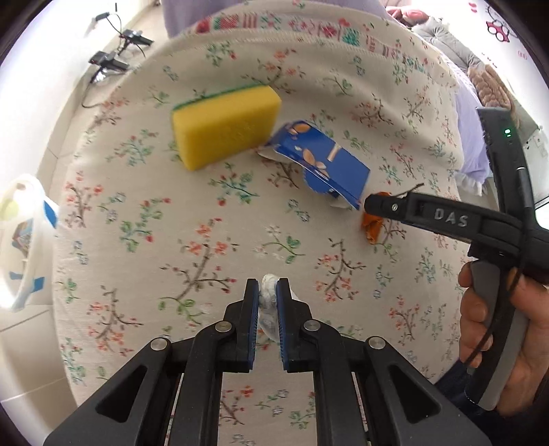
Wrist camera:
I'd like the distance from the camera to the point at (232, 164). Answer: ~7.4 inches
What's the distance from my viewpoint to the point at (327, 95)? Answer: ~7.4 inches
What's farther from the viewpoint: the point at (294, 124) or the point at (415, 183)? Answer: The point at (415, 183)
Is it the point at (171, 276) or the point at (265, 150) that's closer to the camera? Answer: The point at (171, 276)
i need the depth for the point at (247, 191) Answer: ~7.3 inches
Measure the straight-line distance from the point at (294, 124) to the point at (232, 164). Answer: ~2.9 inches
